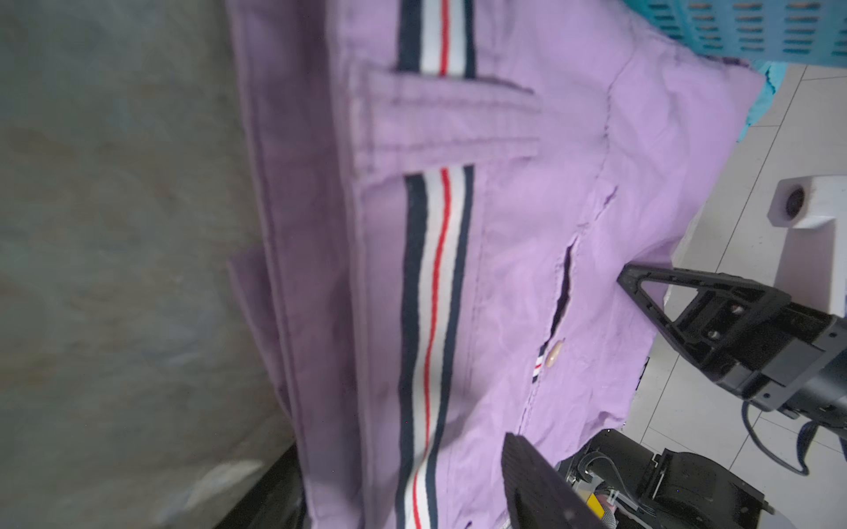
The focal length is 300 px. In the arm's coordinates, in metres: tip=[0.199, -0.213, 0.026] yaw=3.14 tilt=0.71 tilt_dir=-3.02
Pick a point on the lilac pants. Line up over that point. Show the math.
Lilac pants: pixel (504, 228)
Spot straight below the gripper: (408, 424)
Error right in the picture ≈ 0.028 m
Error up in the picture ≈ 0.061 m
Picture right, in the arm's axes = (cos(yaw), sin(yaw)) = (cos(3.14), sin(3.14)) = (-1.000, 0.002)
Picture up, in the arm's axes = (-sin(yaw), cos(yaw)) = (-0.002, -1.000)
Move = error right × picture right + error up × picture up = 0.028 × (-1.000, 0.002) + 0.061 × (-0.002, -1.000) = (-0.028, -0.061) m
New position = tip + move = (0.199, -0.213) + (-0.028, -0.061) = (0.171, -0.274) m
Length of the move = √((-0.028)² + (-0.061)²) = 0.067 m
Already lined up (within 0.02 m)? 0.067 ≥ 0.02, so no
